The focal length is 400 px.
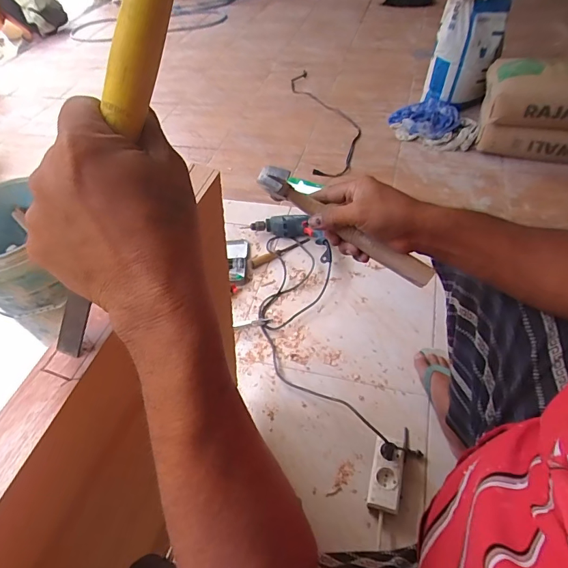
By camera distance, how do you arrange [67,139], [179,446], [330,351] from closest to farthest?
[67,139] → [179,446] → [330,351]

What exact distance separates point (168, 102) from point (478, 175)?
5.312 feet

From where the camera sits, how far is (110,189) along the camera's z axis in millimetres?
203

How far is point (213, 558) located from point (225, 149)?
1.77m

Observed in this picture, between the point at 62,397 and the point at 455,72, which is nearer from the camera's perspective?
the point at 62,397

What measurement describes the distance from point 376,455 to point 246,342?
430 mm

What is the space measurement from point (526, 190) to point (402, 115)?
0.63 meters

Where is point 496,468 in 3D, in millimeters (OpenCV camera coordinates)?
(211, 183, 395)

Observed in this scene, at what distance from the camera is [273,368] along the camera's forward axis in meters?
1.00

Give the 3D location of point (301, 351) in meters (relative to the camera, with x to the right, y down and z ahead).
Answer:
(0.045, 0.175, 1.027)

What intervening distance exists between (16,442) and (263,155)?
163.9cm

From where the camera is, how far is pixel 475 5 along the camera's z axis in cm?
149.4

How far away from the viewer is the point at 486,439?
481 mm

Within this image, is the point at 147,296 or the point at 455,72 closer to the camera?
the point at 147,296

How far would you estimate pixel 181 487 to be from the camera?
0.23 metres

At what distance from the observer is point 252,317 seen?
3.677ft

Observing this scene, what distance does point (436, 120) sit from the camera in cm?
165.2

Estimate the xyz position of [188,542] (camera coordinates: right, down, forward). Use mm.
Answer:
(-57, 156, 240)

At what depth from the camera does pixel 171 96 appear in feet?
7.22

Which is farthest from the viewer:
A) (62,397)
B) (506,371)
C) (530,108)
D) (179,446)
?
(530,108)

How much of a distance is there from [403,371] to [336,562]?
619 mm

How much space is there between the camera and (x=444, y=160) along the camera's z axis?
159.8 cm
